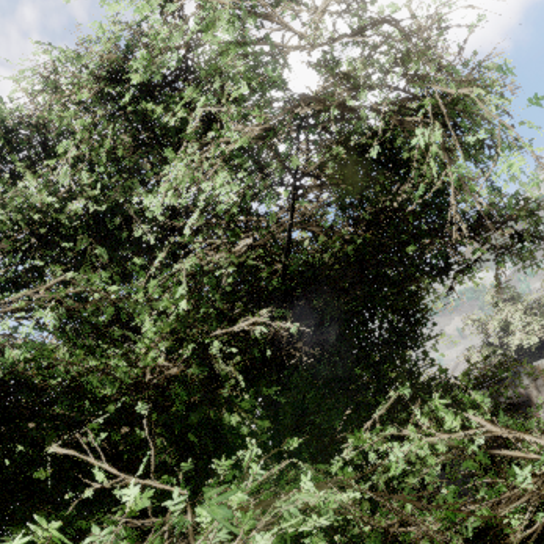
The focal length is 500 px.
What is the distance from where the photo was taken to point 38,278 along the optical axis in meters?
6.18

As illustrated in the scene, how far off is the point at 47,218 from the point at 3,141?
1.52 m

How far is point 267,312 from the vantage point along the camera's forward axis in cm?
476

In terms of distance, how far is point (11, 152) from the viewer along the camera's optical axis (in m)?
6.38

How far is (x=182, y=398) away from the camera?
4.03 metres

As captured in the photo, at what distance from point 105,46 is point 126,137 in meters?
1.03

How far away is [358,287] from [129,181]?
286 cm

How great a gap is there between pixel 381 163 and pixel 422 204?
37.4 inches

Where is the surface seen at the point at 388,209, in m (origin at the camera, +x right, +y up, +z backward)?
(1.30, 0.71, -5.39)

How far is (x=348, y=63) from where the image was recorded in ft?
11.8

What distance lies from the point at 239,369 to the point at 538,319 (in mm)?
21482

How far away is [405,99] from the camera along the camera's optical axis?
354 cm

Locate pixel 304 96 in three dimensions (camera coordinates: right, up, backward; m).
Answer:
(0.21, 1.08, -2.98)

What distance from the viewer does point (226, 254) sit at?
4821 millimetres

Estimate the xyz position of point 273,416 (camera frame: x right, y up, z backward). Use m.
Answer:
(0.05, -1.49, -5.41)

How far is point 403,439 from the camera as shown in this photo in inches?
208

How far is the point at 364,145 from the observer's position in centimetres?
403

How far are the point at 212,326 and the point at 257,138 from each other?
186 centimetres
